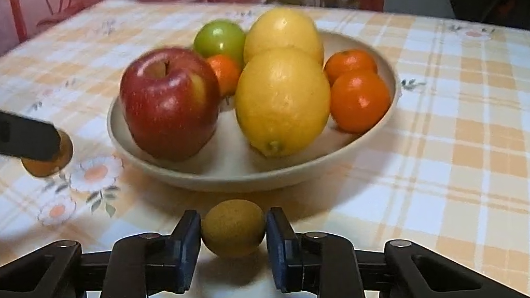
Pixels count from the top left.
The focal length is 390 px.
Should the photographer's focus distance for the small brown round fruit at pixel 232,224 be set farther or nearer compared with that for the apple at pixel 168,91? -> Nearer
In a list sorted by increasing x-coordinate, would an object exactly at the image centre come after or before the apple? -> After
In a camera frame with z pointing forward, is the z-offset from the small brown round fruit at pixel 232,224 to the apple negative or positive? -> Positive
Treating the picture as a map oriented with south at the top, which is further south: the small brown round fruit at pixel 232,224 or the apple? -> The apple
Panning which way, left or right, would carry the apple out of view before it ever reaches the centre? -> Right
